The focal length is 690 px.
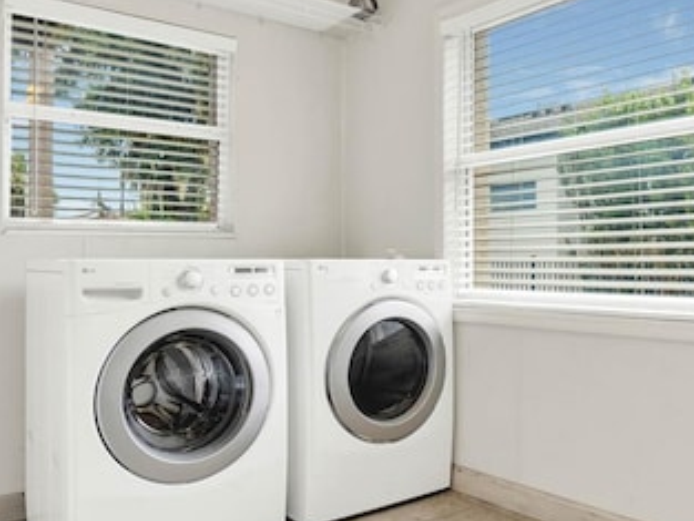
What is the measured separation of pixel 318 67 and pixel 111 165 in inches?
42.7

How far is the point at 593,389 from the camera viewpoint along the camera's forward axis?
7.30 ft

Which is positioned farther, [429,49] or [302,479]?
[429,49]

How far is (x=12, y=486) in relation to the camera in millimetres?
2771

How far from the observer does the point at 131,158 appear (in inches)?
121

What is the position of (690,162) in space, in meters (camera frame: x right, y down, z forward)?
(1.07, -0.31, 2.00)

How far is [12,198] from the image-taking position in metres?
2.83

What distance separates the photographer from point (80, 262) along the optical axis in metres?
2.11

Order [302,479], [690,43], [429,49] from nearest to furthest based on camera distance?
[690,43], [302,479], [429,49]

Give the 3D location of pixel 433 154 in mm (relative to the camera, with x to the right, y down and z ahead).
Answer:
(388, -464, 2994)

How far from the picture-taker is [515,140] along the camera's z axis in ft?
8.84

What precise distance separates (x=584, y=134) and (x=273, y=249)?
1579 mm

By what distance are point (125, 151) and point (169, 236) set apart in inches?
15.1

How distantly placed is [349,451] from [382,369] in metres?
0.33

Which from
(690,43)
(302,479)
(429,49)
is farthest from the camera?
(429,49)

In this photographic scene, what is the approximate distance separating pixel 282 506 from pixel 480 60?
192 centimetres

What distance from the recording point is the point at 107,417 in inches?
83.2

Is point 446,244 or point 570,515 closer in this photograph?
point 570,515

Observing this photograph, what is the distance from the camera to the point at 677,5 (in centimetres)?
206

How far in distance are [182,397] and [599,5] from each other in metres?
1.96

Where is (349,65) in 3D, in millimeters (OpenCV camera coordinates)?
(30, -982, 3538)

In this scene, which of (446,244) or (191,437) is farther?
(446,244)

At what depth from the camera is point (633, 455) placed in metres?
2.09
